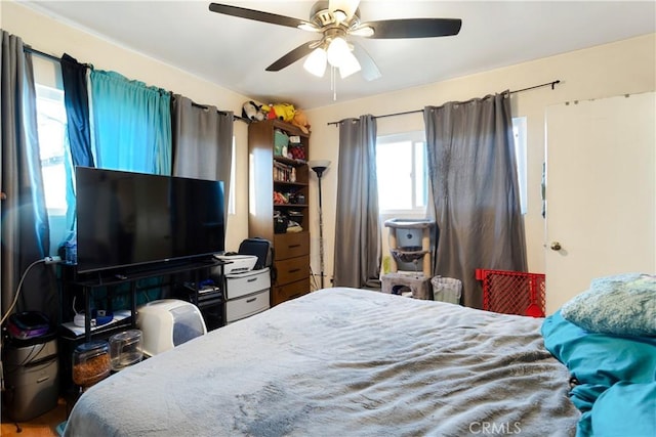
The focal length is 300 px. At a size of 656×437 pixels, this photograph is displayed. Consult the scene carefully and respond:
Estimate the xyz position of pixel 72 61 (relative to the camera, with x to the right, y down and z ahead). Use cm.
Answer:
(-173, -106, 206)

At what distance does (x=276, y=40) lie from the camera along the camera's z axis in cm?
231

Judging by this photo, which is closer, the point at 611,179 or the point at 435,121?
the point at 611,179

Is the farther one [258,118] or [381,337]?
[258,118]

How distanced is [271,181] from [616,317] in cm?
292

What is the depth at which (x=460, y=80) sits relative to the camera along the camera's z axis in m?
2.99

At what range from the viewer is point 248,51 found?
98.3 inches

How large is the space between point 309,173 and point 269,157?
2.26 feet

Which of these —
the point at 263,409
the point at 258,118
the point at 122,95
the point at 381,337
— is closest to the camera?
the point at 263,409

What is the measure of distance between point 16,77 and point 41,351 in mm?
1628

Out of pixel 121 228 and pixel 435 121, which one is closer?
pixel 121 228

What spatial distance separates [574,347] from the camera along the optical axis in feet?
3.09

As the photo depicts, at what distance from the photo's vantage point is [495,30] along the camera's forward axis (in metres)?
2.23

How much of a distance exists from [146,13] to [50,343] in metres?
2.17

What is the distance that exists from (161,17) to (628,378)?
288 centimetres

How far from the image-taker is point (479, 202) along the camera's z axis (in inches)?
111

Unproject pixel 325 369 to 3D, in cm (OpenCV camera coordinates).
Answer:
(-1, 49, 97)

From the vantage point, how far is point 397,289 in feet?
10.1

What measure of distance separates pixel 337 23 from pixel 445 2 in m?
0.77

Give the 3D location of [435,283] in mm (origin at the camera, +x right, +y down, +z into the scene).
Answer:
(1013, 621, 2877)

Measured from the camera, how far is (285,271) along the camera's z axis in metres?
3.42

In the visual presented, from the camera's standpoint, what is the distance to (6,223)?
1.75 meters

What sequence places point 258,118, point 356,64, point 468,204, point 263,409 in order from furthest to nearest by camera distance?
point 258,118 → point 468,204 → point 356,64 → point 263,409
